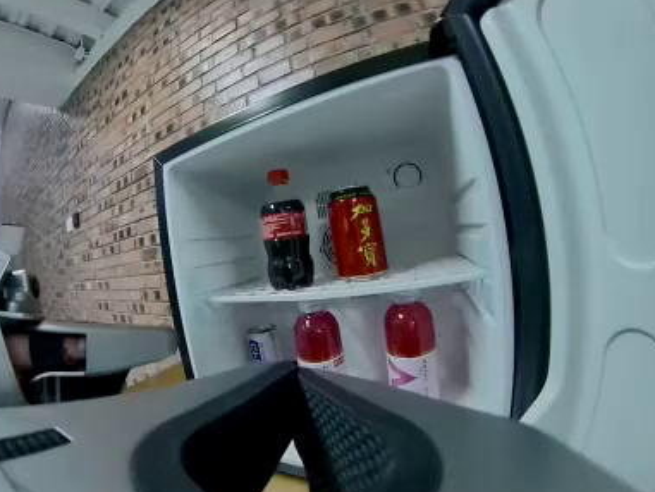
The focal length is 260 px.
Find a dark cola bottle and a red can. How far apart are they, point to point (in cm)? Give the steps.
Dark cola bottle: pixel (291, 269), depth ~ 32.7 cm
Red can: pixel (356, 217), depth ~ 31.6 cm
Difference in the image plane ~ 10.4 cm
Depth difference = 32.7 - 31.6 = 1.1 cm
Straight-line distance = sqrt(difference in the image plane**2 + depth difference**2) = sqrt(10.4**2 + 1.1**2) = 10.5 cm
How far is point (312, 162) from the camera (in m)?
0.421
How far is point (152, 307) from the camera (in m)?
1.002
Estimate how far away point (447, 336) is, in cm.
36.7
